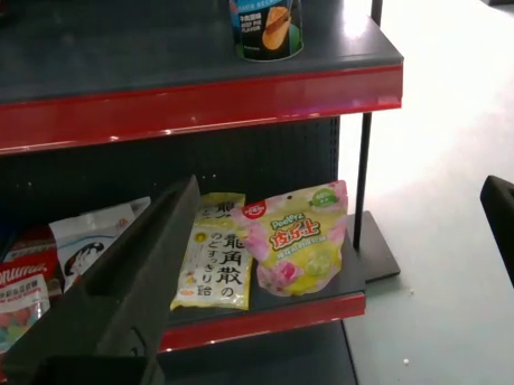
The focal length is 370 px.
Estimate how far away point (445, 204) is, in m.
1.488
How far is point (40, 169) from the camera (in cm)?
69.4
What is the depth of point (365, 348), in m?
1.080
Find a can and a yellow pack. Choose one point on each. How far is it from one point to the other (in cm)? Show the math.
Can: pixel (264, 18), depth ≈ 31.1 cm
Yellow pack: pixel (292, 224), depth ≈ 56.0 cm
Gap in the image plane ≈ 19.1 cm
Depth gap = 56.0 - 31.1 = 24.9 cm
Distance = sqrt(gap in the image plane^2 + depth gap^2) = sqrt(19.1^2 + 24.9^2) = 31.4 cm
